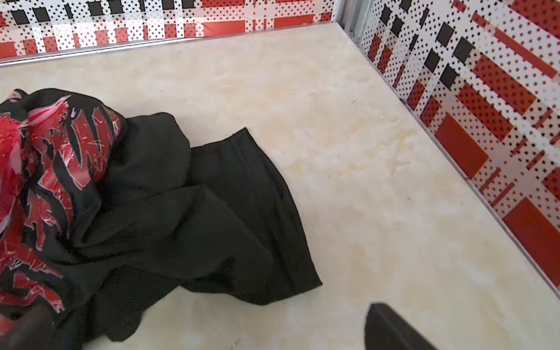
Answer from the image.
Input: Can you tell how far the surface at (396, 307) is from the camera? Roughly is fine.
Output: Approximately 0.28 m.
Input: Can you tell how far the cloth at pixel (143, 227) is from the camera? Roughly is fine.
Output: Approximately 0.21 m.
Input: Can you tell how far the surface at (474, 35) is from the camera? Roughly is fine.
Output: Approximately 0.38 m.
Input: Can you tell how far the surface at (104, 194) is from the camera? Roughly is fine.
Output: Approximately 0.22 m.
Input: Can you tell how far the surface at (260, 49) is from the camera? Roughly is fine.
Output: Approximately 0.46 m.
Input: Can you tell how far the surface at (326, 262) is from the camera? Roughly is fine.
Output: Approximately 0.30 m.
